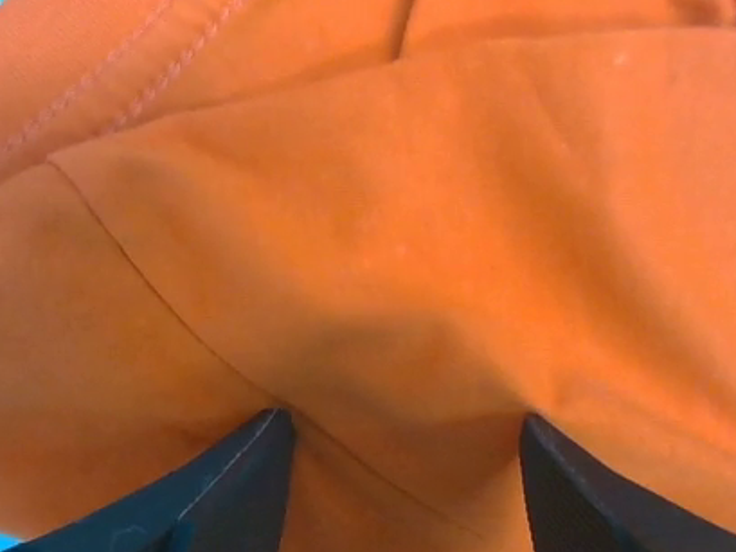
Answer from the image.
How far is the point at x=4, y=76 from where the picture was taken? 13.3 cm
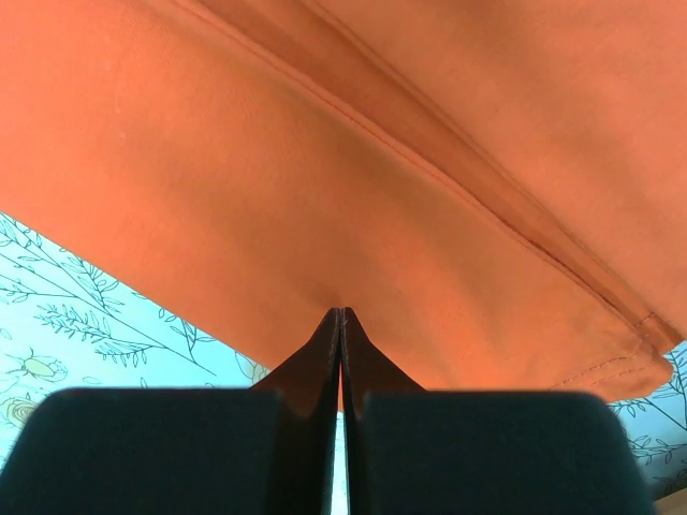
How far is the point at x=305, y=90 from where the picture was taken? 11.8 cm
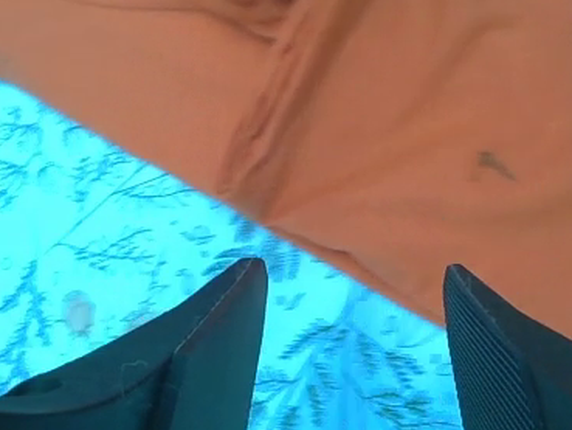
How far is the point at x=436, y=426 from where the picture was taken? 23.5 cm
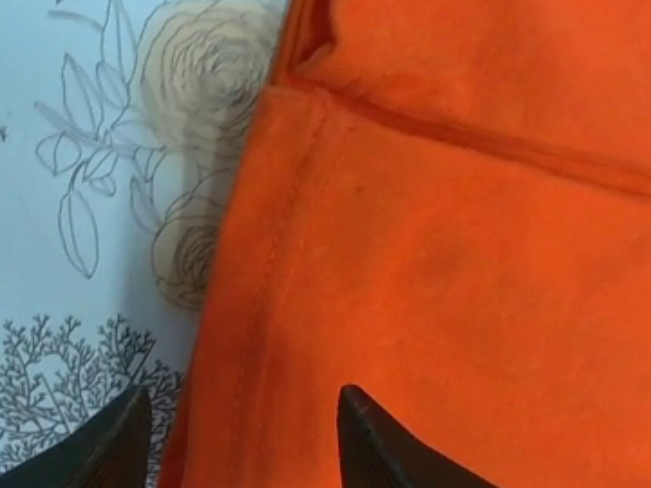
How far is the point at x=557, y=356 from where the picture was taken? 18.3 cm
